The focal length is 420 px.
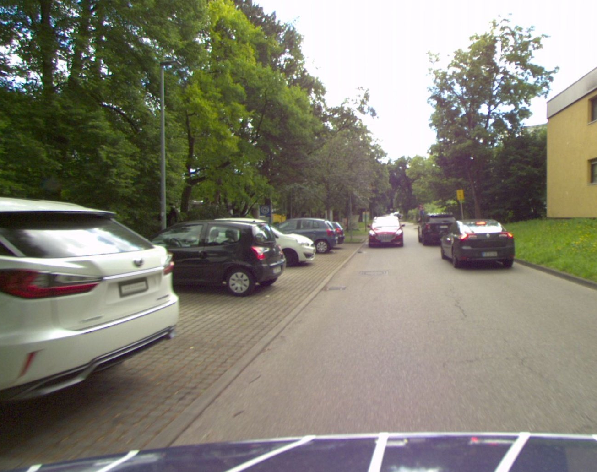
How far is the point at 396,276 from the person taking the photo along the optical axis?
1157 cm

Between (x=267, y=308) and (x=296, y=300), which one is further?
(x=296, y=300)

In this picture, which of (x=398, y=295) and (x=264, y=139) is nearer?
(x=398, y=295)

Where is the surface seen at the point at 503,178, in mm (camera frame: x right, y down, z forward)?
(13960, -3848, 25734)

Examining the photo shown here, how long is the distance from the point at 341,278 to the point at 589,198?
12.8m

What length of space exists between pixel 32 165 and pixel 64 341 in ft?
46.8

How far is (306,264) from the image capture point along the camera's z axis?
43.8ft

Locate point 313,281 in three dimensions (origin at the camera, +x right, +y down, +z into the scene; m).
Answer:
(0.53, 1.19, 11.10)

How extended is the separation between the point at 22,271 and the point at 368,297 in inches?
259

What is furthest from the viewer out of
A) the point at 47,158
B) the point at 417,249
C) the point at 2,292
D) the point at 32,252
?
the point at 417,249

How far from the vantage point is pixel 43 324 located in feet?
10.2

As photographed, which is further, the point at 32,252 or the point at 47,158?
the point at 47,158

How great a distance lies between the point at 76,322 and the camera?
130 inches

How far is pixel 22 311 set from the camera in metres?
3.05

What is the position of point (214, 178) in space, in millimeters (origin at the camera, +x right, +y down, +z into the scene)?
(-4343, -3306, 25137)

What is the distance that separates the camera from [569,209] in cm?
1836

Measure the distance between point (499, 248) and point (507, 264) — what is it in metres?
0.92

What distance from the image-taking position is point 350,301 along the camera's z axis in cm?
872

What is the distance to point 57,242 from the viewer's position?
3.79 m

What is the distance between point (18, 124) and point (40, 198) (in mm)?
2686

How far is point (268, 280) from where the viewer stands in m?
8.56

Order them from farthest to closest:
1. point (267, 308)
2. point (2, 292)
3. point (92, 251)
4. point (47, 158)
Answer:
point (47, 158) > point (267, 308) > point (92, 251) > point (2, 292)

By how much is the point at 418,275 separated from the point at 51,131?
13.9 meters
